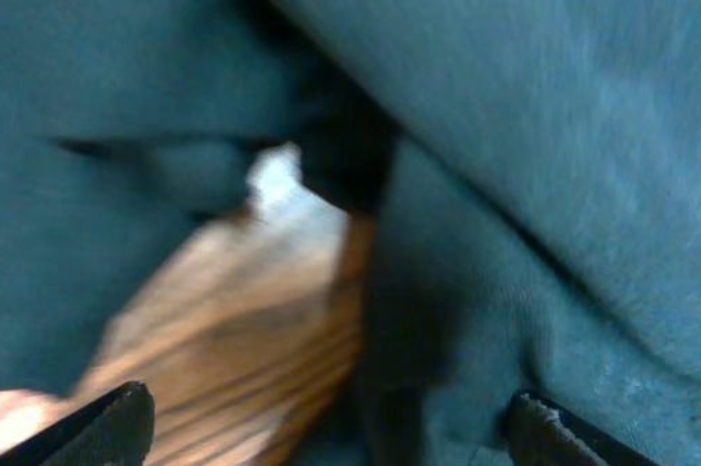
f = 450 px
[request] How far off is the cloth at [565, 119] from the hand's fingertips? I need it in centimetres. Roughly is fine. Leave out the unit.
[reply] 8
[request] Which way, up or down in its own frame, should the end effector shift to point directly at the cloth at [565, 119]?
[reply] up
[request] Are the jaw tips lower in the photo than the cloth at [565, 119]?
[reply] yes
